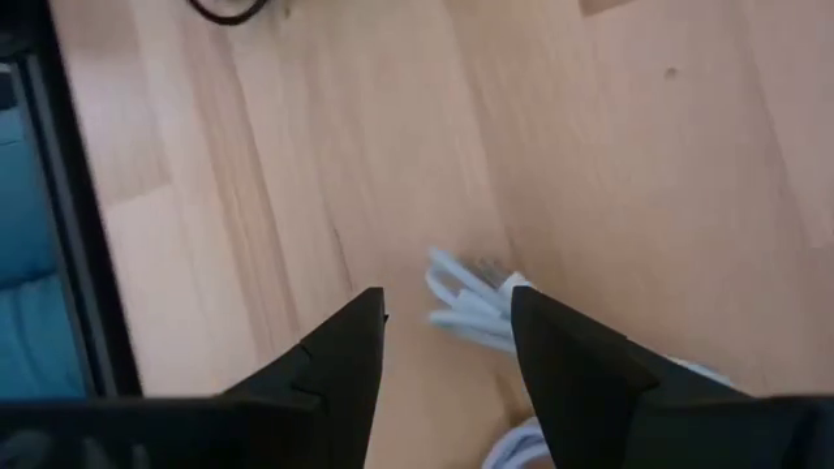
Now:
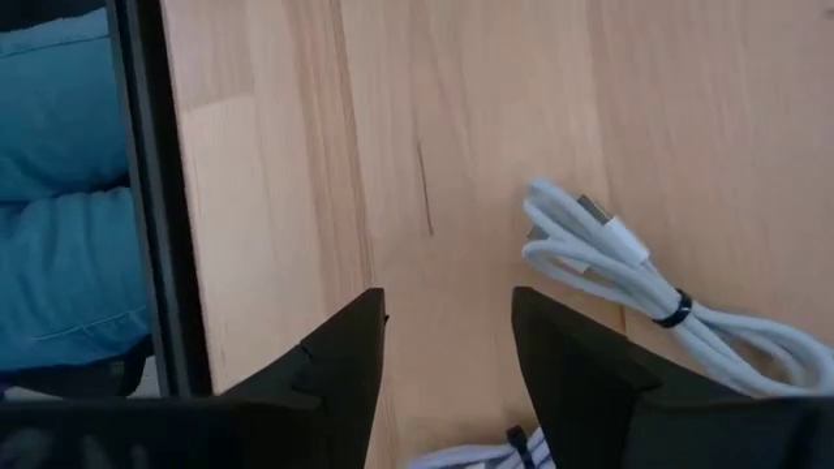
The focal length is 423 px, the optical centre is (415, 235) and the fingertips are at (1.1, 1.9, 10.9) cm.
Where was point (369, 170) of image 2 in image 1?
[290, 251]
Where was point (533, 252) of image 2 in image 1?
[440, 317]
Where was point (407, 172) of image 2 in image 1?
[325, 253]
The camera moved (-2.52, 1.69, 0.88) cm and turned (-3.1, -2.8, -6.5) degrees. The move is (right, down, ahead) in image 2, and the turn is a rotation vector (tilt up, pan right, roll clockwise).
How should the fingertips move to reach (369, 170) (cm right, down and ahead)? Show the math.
In image 1: (290, 251)
Lens distortion: small
With the camera's turn undone = (290, 251) rotated by (3.1, 2.8, 6.5) degrees = (312, 215)
Parallax in x = 312 - 369 = -57 px
Pixels from centre = 312 - 415 = -103 px
Depth = (focal length * move right - pixels from centre * move ahead) / parallax = (423 * (-2.52) - (-103) * 0.88) / (-57) = (-1065.96 - (-90.64)) / (-57) = -975.32 / (-57) = 17.1 cm
Right of the camera = (x - centre x) * depth / focal length = (369 - 415) * 17.1 / 423 = -1.9 cm
Down from the camera = (y - centre y) * depth / focal length = (170 - 235) * 17.1 / 423 = -2.6 cm
From the fingertips = (right, down, depth) - fingertips = (-1.9, -2.6, 17.1) - (1.1, 1.9, 10.9) = (-3.0, -4.5, 6.2) cm
Between the fingers? no
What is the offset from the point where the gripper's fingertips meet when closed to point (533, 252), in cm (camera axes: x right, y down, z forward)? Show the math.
In image 1: (440, 317)
Lens distortion: small
With the camera's turn undone = (440, 317) rotated by (3.1, 2.8, 6.5) degrees = (452, 297)
Parallax in x = 452 - 533 = -81 px
Pixels from centre = 452 - 415 = 37 px
Depth = (focal length * move right - pixels from centre * move ahead) / parallax = (423 * (-2.52) - 37 * 0.88) / (-81) = (-1065.96 - 32.56) / (-81) = -1098.52 / (-81) = 13.6 cm
Right of the camera = (x - centre x) * depth / focal length = (533 - 415) * 13.6 / 423 = 3.8 cm
Down from the camera = (y - centre y) * depth / focal length = (252 - 235) * 13.6 / 423 = 0.5 cm
From the fingertips = (right, down, depth) - fingertips = (3.8, 0.5, 13.6) - (1.1, 1.9, 10.9) = (2.7, -1.4, 2.7) cm
Between the fingers? no
